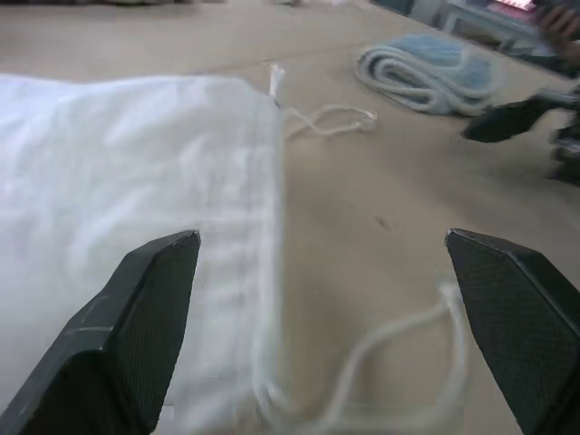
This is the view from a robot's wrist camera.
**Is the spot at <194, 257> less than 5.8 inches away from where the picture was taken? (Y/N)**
Y

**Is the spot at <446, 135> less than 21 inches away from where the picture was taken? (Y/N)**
Y

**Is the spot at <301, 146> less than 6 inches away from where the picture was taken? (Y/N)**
N

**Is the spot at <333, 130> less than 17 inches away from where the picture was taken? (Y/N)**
Y

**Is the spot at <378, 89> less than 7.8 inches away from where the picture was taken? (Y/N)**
N

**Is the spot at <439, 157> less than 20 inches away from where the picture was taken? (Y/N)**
Y

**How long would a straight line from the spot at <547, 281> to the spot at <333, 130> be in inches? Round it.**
9 inches

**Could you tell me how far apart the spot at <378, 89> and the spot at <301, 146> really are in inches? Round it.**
6 inches

